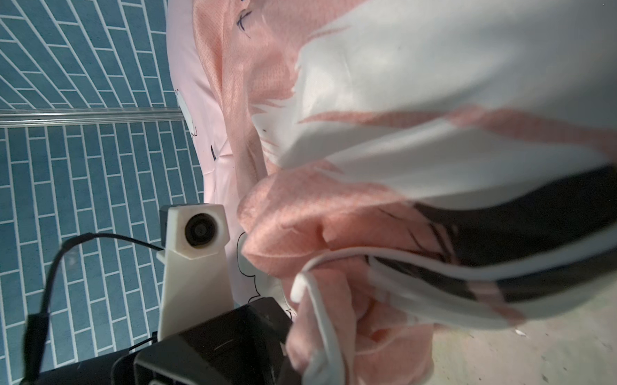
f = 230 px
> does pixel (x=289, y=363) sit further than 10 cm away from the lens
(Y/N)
N
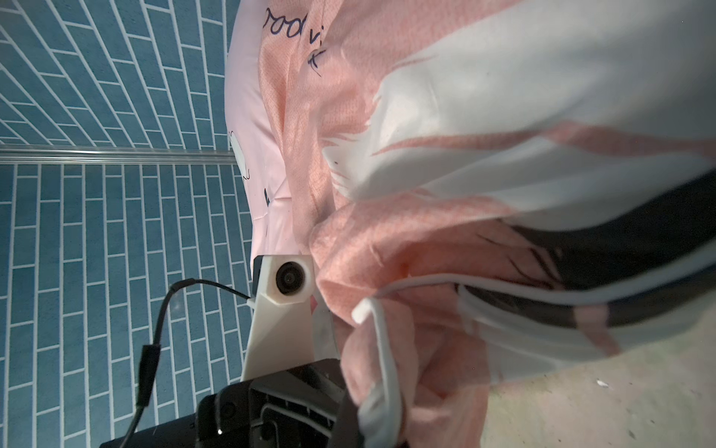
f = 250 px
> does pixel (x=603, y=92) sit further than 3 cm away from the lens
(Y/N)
Y
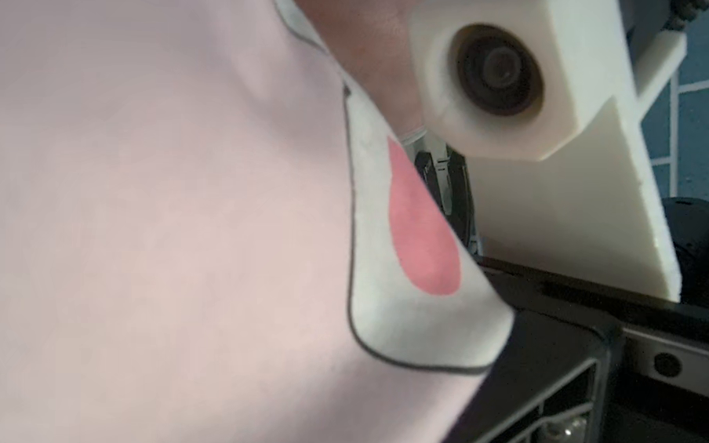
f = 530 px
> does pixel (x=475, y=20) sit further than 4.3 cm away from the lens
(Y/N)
Y
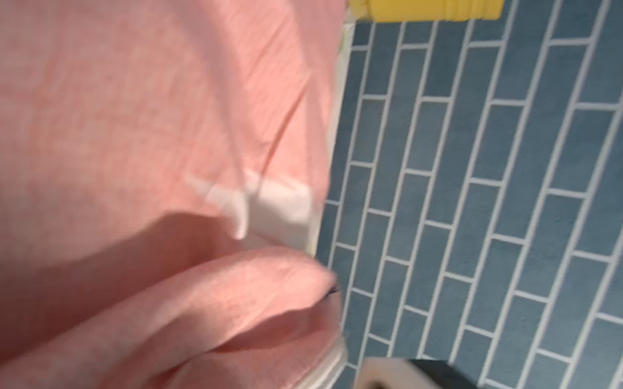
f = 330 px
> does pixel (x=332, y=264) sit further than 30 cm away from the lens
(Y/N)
Y
